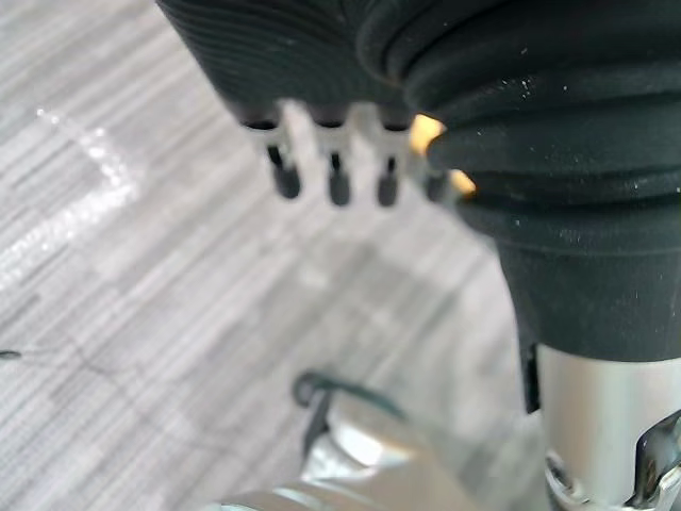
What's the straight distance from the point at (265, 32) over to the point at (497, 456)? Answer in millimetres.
About 638 millimetres.

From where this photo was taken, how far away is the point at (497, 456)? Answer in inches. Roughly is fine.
About 21 inches.

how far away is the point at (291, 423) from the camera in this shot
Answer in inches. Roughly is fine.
About 20 inches.

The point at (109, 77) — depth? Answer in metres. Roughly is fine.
About 0.62 metres.

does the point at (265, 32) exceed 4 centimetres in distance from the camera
Yes.

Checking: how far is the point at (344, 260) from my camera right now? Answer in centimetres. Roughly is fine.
About 58 centimetres.

